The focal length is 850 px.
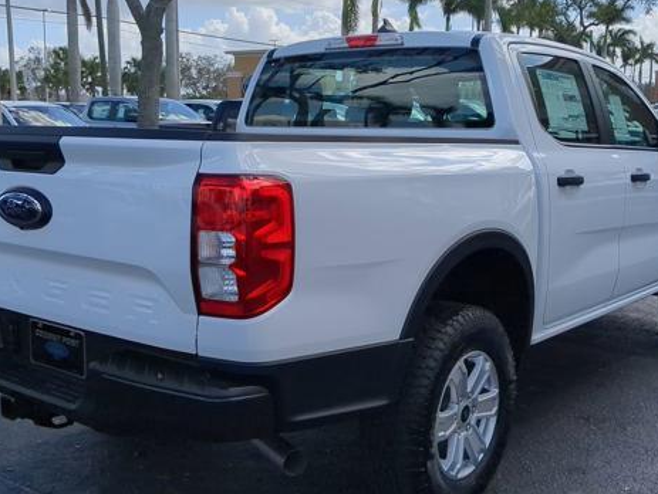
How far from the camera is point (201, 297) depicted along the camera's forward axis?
2.49 meters

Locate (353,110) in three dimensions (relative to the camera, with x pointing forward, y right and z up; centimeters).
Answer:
(430, 12, 69)

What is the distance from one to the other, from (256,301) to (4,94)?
78212 mm

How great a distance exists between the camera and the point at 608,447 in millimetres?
4027

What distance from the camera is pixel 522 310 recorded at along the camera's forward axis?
3.70 meters

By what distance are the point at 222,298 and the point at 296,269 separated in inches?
9.2

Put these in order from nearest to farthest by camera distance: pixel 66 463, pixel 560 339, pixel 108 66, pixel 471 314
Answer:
1. pixel 471 314
2. pixel 66 463
3. pixel 560 339
4. pixel 108 66

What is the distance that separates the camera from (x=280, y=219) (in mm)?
2461

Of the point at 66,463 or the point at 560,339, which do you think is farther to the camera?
the point at 560,339

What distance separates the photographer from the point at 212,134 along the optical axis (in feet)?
8.13

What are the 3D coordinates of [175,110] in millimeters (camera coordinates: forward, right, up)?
(18503, -3336, 2978)

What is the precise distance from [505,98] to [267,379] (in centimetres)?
190

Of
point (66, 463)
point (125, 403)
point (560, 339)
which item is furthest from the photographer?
point (560, 339)

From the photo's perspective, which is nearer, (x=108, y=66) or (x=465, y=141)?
(x=465, y=141)

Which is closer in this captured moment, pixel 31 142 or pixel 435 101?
pixel 31 142

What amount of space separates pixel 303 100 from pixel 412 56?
2.16 feet

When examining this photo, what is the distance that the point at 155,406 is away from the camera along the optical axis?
2527 mm

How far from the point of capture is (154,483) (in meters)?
3.67

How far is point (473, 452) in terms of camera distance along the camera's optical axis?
3.36m

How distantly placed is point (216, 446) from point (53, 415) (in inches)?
43.4

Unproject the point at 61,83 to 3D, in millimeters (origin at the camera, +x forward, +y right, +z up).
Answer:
(78827, -24689, 15156)

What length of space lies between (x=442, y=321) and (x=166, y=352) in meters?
1.04

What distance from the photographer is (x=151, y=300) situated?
2598 millimetres
